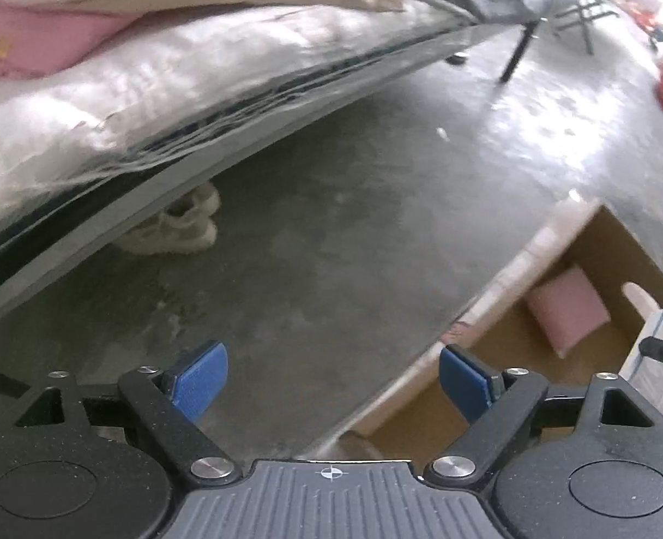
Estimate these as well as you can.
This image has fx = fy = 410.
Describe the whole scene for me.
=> A gripper with blue pads is open above a smooth grey floor. A low bed with pale bedding runs along the upper left, with light-coloured shoes under its edge. An open cardboard box on the right holds a small pink cushion-like item, and bright light reflects off the floor at the upper right.
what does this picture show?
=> A gripper's view of a grey floor between a bed and an open cardboard box.
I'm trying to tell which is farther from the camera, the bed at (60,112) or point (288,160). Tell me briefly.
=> It would be point (288,160).
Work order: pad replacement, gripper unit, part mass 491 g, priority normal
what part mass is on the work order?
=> 491 g
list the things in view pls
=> A bed with bedding, light-coloured shoes, an open cardboard box, a pink cushion-like item, a grey floor and the gripper.
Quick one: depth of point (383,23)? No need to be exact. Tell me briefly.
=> 49 centimetres from the camera.
